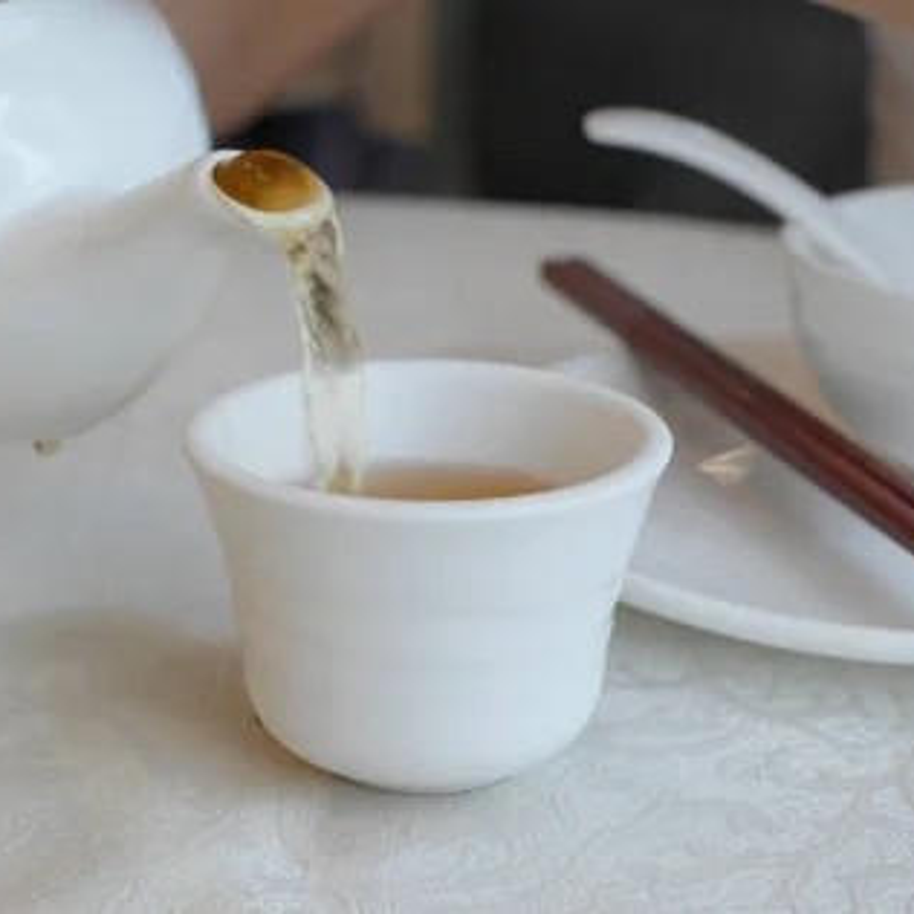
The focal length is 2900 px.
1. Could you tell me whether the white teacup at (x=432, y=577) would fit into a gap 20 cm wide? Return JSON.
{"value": true}
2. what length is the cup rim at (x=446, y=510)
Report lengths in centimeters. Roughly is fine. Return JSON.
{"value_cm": 7}
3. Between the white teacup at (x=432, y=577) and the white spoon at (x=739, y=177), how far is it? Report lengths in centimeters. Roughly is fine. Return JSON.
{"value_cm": 18}
